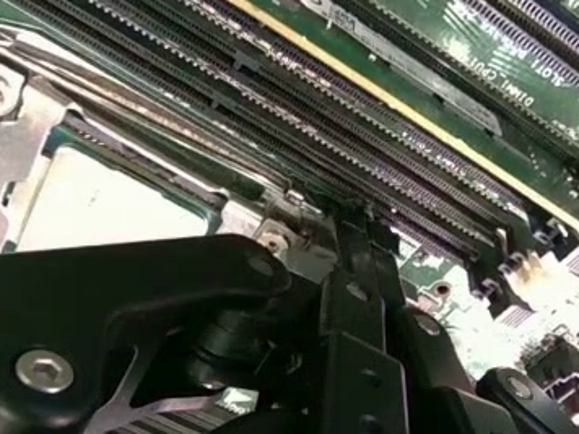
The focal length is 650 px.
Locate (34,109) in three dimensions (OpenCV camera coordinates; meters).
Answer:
(-0.054, -0.023, 0.141)

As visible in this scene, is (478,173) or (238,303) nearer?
(238,303)

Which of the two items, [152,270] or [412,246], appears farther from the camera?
[412,246]

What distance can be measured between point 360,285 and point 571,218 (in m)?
0.039

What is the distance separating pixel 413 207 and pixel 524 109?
3.1cm

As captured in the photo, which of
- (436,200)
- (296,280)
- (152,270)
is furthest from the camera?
(436,200)

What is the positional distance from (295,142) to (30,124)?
0.058 metres

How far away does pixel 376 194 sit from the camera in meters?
0.147

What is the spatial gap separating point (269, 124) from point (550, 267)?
0.068 metres

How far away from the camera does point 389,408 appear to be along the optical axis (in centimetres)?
8.7

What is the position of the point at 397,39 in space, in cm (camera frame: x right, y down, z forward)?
(2.1, -3.4, 12.7)

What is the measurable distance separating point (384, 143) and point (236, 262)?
48 mm

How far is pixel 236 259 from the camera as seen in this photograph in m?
0.111

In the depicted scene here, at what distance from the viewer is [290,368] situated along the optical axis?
10.8 cm

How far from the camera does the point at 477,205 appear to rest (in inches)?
5.67

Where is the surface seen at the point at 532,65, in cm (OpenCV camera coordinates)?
(4.9, -3.0, 13.2)

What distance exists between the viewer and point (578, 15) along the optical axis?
0.411ft

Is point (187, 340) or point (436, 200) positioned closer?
point (187, 340)

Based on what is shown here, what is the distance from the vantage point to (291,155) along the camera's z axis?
145mm

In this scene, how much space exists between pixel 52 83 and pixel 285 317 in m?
0.074

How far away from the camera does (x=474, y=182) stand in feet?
0.476

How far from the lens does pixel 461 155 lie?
0.448 ft

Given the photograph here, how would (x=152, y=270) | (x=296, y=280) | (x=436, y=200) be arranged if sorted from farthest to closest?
(x=436, y=200) → (x=296, y=280) → (x=152, y=270)
